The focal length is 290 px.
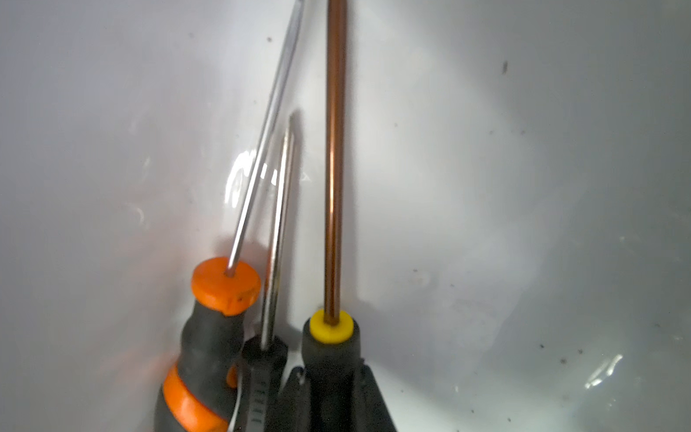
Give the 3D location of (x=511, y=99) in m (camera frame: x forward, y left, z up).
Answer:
(0.087, -0.046, 0.030)

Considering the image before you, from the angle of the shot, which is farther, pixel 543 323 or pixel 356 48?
pixel 543 323

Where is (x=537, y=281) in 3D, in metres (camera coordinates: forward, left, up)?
(0.100, -0.061, -0.020)

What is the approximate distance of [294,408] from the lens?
0.079 meters

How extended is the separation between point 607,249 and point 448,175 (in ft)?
0.178

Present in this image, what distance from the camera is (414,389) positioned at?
0.363ft

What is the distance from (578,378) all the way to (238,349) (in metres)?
0.117

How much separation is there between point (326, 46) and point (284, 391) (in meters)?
0.091

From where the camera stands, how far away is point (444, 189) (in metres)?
0.093

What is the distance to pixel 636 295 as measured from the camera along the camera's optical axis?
0.327 ft

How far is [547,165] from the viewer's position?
91 mm

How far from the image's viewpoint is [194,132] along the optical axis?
0.260ft

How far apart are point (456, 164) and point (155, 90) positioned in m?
0.086

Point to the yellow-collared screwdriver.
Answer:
(329, 336)

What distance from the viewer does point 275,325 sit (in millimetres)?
101

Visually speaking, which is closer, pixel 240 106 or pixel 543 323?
pixel 240 106

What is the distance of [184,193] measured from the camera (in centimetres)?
8.3
